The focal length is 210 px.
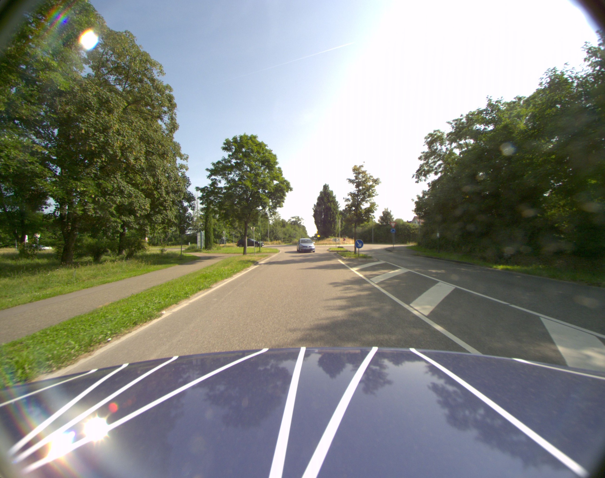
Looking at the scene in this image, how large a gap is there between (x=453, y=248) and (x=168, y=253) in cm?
2588

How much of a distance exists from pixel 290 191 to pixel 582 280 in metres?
16.7

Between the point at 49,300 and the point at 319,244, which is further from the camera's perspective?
the point at 319,244

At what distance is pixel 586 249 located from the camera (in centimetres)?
981

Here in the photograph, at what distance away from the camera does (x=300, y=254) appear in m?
21.3

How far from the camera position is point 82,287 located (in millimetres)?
7991

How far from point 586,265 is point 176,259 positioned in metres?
25.2

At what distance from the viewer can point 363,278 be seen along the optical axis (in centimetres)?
854

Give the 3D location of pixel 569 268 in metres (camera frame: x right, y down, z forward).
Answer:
(12.53, 1.28, 10.01)

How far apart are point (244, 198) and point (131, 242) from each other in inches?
382

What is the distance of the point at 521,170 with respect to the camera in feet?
43.5

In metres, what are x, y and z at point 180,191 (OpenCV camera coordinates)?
(-8.04, -3.28, 13.91)

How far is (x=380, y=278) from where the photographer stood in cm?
840

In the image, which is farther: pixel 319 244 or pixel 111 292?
pixel 319 244

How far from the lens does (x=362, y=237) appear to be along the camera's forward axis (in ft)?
195

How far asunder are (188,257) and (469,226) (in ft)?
80.4

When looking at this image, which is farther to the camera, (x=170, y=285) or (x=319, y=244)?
(x=319, y=244)

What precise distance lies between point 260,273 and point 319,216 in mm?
32244

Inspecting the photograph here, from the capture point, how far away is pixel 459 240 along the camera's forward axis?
18.2 metres

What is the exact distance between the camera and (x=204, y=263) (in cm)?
1587

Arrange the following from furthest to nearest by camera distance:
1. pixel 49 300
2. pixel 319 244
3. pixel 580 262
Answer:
pixel 319 244, pixel 580 262, pixel 49 300

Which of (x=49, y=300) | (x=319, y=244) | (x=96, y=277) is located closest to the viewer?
(x=49, y=300)

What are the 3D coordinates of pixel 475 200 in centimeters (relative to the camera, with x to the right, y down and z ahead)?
(1262, -296, 1560)
